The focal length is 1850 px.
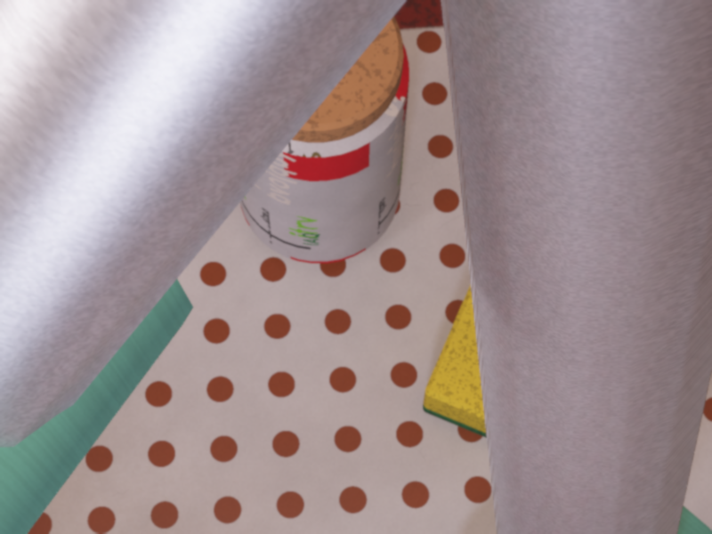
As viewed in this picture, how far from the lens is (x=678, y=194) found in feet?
0.974

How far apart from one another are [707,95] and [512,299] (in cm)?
8.7

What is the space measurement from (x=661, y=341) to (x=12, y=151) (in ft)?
0.533

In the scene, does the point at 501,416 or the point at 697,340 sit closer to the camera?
the point at 697,340

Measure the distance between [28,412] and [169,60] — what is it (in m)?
0.082

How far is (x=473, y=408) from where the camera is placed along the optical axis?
0.774 meters

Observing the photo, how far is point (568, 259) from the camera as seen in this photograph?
317 mm

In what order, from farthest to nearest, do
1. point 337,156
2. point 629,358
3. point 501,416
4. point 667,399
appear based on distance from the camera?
point 337,156, point 501,416, point 667,399, point 629,358

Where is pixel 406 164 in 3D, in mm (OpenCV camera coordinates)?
(23, -47, 843)

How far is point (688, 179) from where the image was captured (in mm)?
293

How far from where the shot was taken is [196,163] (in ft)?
0.765

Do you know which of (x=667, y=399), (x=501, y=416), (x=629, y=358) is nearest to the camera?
(x=629, y=358)

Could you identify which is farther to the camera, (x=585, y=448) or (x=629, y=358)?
(x=585, y=448)

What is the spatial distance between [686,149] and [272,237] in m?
0.530

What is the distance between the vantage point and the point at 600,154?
28.1 centimetres

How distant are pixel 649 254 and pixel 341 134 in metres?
0.393

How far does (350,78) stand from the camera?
69.9cm

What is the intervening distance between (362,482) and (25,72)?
1.908 ft

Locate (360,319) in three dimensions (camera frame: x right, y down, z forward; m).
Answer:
(0.002, 0.023, 0.817)

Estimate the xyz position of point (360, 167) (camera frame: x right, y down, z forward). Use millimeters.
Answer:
(2, -39, 730)

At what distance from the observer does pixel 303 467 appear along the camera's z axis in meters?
0.794

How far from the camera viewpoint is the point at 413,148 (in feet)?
2.776

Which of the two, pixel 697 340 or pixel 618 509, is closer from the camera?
pixel 697 340
